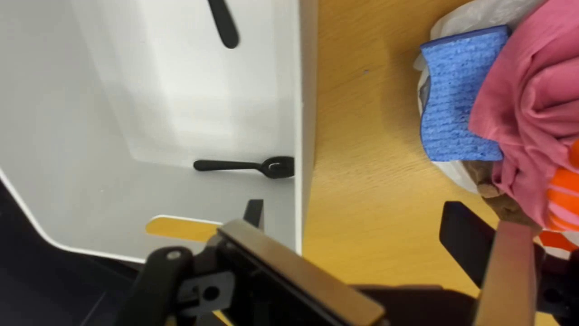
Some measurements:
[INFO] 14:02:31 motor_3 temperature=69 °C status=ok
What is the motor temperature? 69 °C
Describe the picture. A gripper hovers over a wooden table, with a white bin holding dark utensils on the left and a pile of cloth and other colorful items on the right.
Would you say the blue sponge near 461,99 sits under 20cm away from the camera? no
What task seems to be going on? A gripper seems to be sorting or moving items between a table and a white bin.
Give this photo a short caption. Gripper above a bin and table items
